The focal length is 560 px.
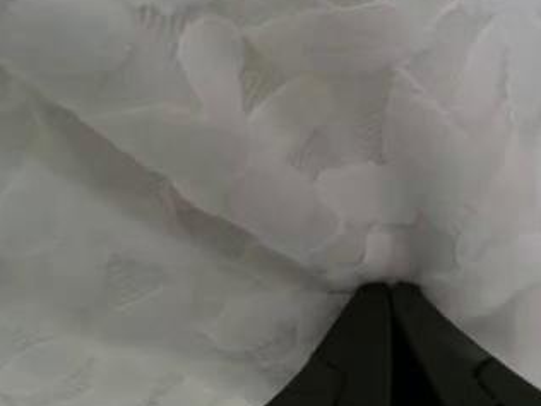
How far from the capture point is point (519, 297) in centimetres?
11.1

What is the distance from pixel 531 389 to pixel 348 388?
2.1 cm

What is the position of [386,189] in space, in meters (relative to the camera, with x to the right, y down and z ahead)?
(0.021, -0.002, 0.099)

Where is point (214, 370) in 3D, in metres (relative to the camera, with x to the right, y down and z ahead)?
(-0.011, 0.033, 0.109)

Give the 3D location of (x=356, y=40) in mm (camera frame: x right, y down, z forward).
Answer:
(14, -25, 86)

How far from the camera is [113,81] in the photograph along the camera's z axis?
0.275 feet

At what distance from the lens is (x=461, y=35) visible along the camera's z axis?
0.090 m

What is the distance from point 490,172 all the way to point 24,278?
83 millimetres

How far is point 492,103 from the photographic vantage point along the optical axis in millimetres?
95

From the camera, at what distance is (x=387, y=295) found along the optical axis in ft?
0.312

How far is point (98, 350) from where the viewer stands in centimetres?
10.5

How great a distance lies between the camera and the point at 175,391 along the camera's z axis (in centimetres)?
10.9

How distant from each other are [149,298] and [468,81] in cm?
6.7

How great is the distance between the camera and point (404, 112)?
0.092 meters

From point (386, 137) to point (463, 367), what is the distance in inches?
1.68

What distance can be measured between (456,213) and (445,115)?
0.063 feet

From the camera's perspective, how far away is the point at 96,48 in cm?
8.1

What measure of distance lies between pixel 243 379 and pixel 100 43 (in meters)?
0.067
